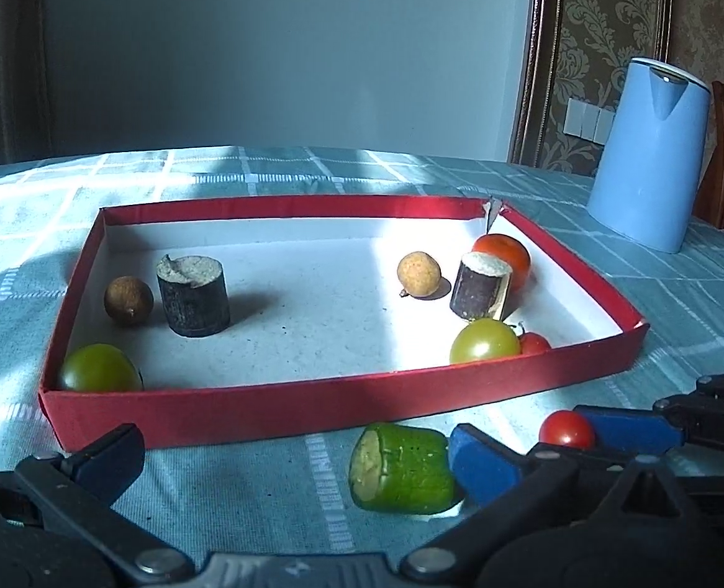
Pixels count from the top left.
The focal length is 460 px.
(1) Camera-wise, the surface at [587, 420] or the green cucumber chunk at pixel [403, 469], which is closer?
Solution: green cucumber chunk at pixel [403, 469]
